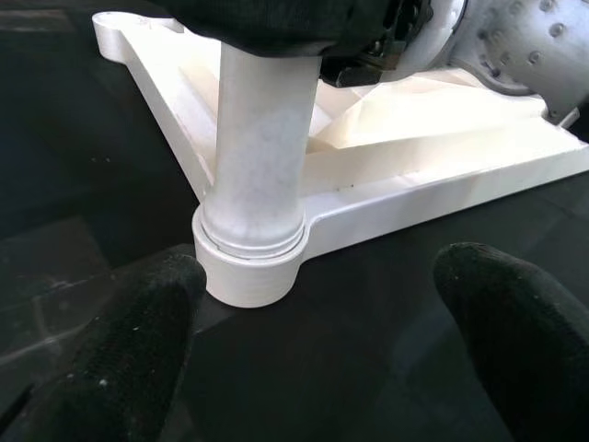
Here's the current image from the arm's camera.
[request] Which is nearest the camera out of the spot at (504,26) and the spot at (169,159)?
[reply] The closer one is the spot at (504,26).
[request] Give me the range from the camera to the spot at (184,285). Answer in cm.
[reply] Looks like 8.5 cm.
[request] What's the depth to the spot at (303,144) in cm?
[reply] 15.1 cm from the camera.
[request] What's the depth to the spot at (269,343) in cm?
[reply] 18.4 cm.
[request] Give me the depth of the spot at (332,240). Answer in cm.
[reply] Approximately 22.1 cm.
[request] From the camera, how far is the spot at (573,340) in cm?
[reply] 6.1 cm.
